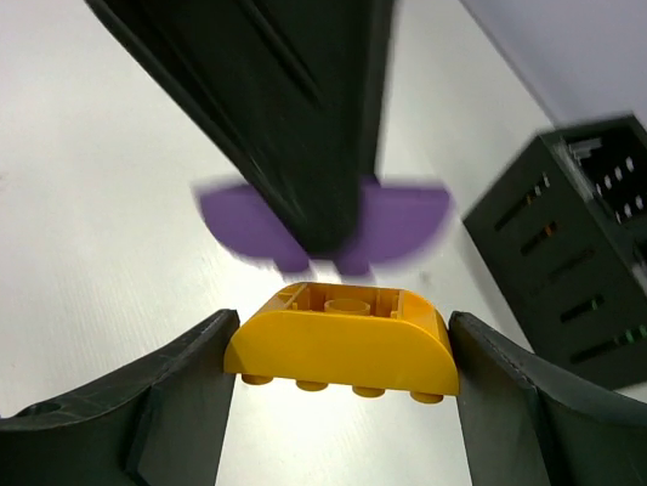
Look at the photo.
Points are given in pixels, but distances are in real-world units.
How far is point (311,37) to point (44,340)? 32.3 cm
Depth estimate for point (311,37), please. 9.6 cm
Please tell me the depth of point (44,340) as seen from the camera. 33.4 cm
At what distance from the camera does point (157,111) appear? 44.6 cm
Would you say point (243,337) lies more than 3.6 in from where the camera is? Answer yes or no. yes
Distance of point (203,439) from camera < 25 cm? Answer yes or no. yes
